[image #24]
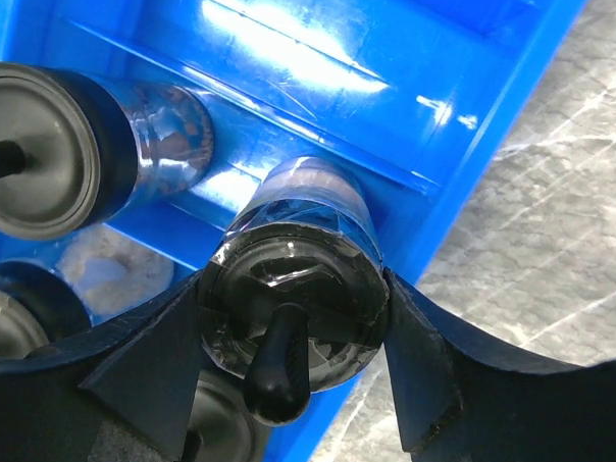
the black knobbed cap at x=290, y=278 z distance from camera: 11.6 centimeters.
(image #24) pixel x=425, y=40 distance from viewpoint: 21.2 centimeters.
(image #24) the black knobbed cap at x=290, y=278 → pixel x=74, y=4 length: 16.3 centimeters.
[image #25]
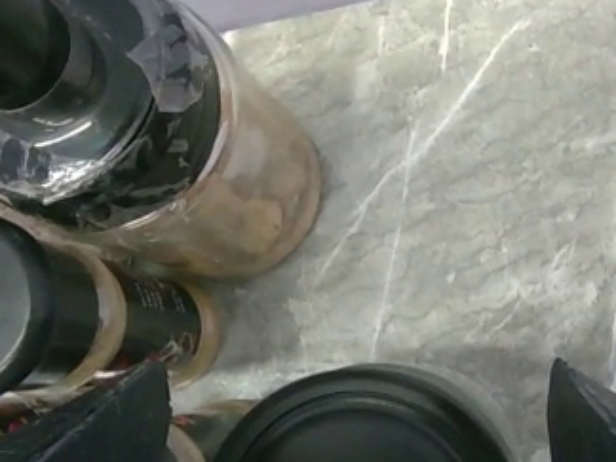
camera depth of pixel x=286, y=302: 25.8 centimeters.
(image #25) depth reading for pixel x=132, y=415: 12.9 centimeters.
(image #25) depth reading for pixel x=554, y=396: 13.7 centimeters.
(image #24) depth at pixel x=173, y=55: 22.9 centimeters.
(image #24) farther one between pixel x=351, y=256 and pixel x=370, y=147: Pixel x=370, y=147.
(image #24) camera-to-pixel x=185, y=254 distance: 20.5 centimeters.
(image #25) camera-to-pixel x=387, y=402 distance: 13.5 centimeters.
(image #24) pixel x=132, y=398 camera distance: 8.3 centimeters.
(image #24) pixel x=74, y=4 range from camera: 17.7 centimeters.
